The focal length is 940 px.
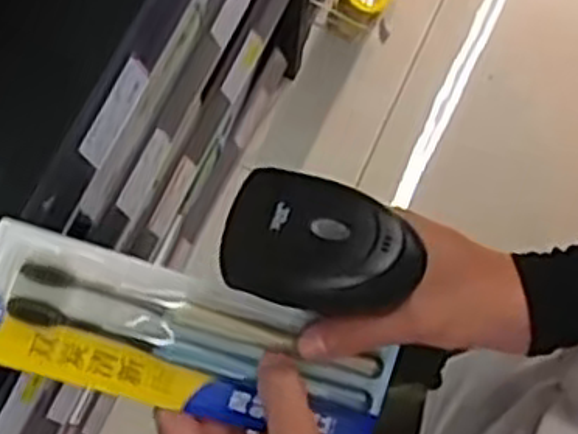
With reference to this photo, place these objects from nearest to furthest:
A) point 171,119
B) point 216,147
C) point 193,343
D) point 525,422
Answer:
point 193,343 → point 525,422 → point 171,119 → point 216,147

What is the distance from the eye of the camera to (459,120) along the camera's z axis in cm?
167.4

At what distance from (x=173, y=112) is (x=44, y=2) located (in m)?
0.18

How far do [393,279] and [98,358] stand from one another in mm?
144

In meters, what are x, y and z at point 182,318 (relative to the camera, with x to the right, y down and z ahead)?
(-0.051, 0.048, 0.447)

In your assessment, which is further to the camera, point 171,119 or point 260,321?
point 171,119

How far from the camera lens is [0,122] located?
84.8 cm

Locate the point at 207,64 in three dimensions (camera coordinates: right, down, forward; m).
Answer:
(-0.088, -0.165, 1.006)

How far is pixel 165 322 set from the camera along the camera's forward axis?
1.457 ft

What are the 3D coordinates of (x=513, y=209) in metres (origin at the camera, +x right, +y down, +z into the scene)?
(0.399, -0.015, 1.698)

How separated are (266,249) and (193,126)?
70.2 centimetres

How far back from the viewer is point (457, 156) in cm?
168.3

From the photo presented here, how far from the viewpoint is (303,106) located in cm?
158.1

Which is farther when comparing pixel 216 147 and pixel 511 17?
pixel 511 17

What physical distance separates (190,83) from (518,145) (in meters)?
0.88

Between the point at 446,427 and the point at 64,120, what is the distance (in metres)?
0.46

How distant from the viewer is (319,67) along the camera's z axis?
5.171 ft

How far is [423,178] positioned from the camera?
5.532 ft

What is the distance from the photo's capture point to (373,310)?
446mm

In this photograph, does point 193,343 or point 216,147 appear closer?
point 193,343

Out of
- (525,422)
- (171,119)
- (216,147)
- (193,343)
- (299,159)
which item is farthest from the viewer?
(299,159)

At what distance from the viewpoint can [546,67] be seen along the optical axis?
5.515ft

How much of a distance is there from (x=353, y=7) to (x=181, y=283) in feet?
3.15
